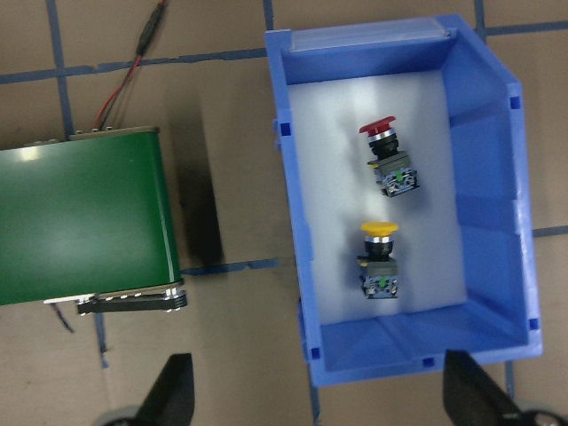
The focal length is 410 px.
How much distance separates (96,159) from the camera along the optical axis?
0.395m

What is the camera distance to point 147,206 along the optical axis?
1.317 ft

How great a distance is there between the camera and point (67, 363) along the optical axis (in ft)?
1.581

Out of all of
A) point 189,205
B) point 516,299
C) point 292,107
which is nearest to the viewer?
point 516,299

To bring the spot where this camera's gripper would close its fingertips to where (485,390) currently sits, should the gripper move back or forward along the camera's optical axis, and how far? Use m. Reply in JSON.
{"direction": "back", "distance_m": 0.044}

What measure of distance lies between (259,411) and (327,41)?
421 mm

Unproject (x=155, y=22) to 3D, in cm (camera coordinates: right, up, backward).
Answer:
(-14.3, 20.9, -45.2)

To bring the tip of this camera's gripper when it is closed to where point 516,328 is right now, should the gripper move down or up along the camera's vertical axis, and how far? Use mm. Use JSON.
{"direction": "down", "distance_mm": 48}

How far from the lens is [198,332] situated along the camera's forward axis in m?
0.484

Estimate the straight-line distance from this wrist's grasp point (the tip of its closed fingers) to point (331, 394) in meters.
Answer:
0.375

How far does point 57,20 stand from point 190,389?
466mm

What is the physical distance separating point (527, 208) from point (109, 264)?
0.384 meters

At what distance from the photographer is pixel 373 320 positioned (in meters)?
0.451

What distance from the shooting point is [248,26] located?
45.9 cm

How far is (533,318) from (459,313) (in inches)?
3.50

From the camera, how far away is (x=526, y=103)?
0.478 m

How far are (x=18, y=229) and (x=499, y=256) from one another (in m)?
0.460

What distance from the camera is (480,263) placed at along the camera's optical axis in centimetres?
42.1

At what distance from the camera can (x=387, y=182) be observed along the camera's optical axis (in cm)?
42.0

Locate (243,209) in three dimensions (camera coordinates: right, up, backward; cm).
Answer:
(-4.9, 0.5, -47.5)

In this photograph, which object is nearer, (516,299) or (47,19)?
(516,299)

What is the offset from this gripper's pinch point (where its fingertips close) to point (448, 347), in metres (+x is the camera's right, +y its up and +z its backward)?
(0.137, -0.065, -0.217)

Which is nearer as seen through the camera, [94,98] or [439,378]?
[94,98]

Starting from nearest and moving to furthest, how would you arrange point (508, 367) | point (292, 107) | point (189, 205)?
point (292, 107)
point (189, 205)
point (508, 367)

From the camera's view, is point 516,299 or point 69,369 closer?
point 516,299

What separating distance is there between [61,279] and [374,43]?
37.9cm

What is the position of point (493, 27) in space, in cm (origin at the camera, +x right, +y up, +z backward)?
(23.7, 21.3, -47.0)
